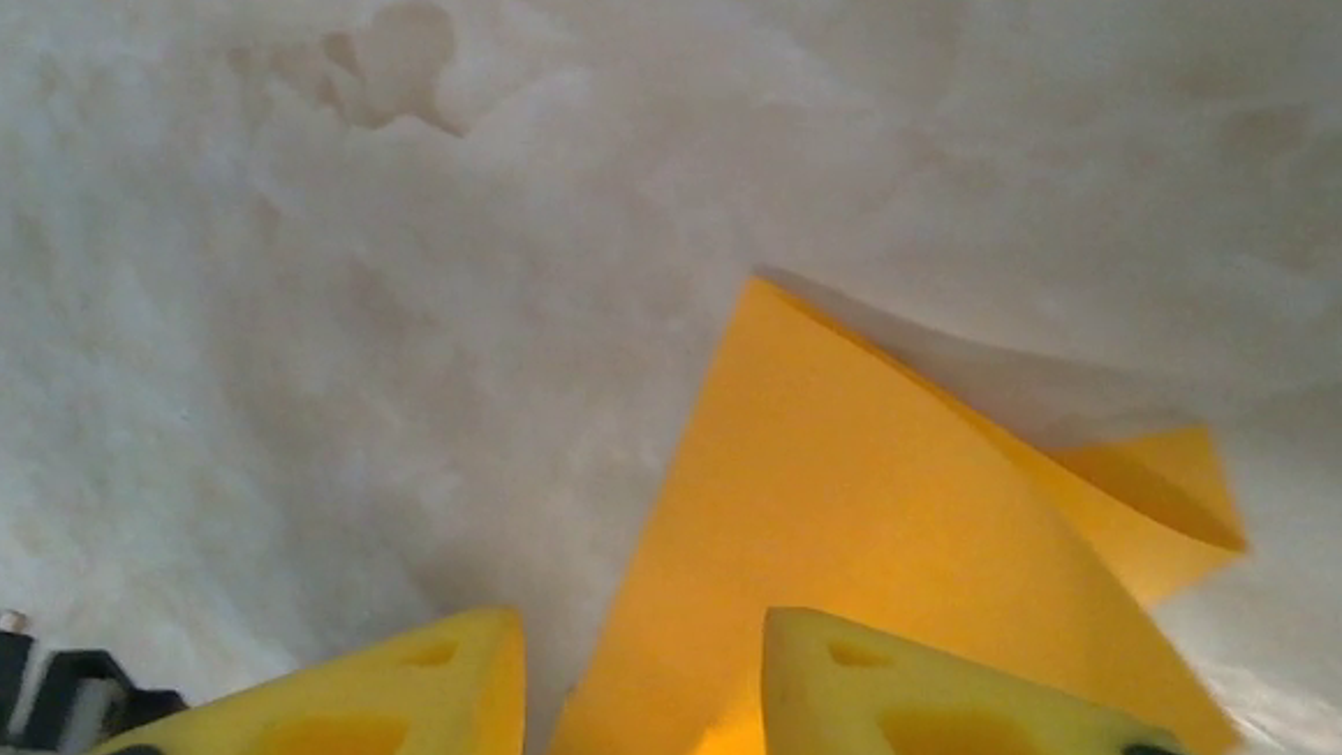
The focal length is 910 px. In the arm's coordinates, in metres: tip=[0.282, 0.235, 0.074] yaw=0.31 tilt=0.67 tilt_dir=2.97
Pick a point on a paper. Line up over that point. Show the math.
Paper: at (871, 508)
Spot straight below the gripper: (871, 476)
Offset right in the picture ≈ 0.000 m
Offset up in the picture ≈ -0.005 m
Picture right, in the arm's axes = (cos(yaw), sin(yaw)) = (cos(0.31), sin(0.31)) = (0.952, 0.305)
Picture up, in the arm's axes = (-sin(yaw), cos(yaw)) = (-0.305, 0.952)
Move = offset right × picture right + offset up × picture up = 0.000 × (0.952, 0.305) + (-0.005) × (-0.305, 0.952) = (0.002, -0.005) m
New position = tip + move = (0.282, 0.235) + (0.002, -0.005) = (0.284, 0.230) m
Distance to move = √(0.002² + (-0.005)²) = 0.005 m
Already lined up (within 0.02 m)? 0.005 < 0.02, so yes
